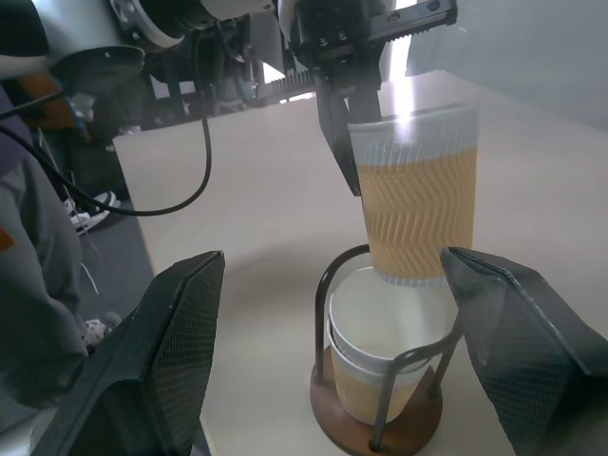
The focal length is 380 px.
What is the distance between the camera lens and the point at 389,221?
0.193 meters

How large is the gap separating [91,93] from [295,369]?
0.272m

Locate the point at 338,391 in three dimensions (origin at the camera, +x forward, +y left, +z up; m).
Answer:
(0.269, -0.029, -0.118)

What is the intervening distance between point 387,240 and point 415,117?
0.213 ft

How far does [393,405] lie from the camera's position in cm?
24.2

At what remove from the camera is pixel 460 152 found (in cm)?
17.5

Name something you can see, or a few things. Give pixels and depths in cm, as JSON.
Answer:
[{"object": "held cup", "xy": [414, 214], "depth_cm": 18.6}]

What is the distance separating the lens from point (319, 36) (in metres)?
0.195

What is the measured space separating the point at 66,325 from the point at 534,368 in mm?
1055

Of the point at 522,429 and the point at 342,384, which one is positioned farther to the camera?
the point at 342,384

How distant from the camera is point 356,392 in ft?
0.783

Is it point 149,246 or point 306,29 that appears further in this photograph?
point 149,246

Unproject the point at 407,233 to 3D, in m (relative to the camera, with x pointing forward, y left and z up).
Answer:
(0.192, -0.055, -0.003)

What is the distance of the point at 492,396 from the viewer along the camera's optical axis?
0.078m

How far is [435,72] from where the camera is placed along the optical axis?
2.953 feet

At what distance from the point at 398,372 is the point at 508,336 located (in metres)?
0.149

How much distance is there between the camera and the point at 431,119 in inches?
6.59

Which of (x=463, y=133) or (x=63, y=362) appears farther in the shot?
(x=63, y=362)
